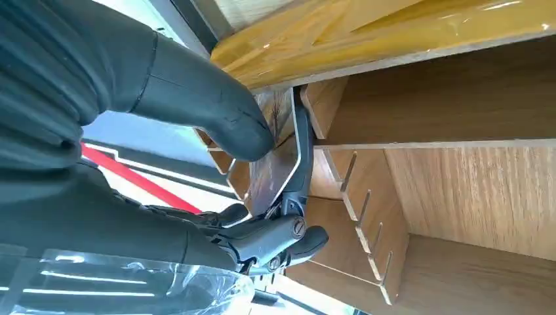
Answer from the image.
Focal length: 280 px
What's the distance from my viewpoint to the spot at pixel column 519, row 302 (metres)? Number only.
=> 0.177
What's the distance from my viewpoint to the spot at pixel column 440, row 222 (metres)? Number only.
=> 0.203
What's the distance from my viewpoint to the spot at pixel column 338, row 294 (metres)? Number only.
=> 0.233
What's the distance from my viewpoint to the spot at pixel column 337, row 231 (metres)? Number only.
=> 0.240
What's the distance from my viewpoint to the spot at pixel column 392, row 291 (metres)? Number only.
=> 0.201
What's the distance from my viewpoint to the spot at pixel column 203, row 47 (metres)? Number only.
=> 0.197
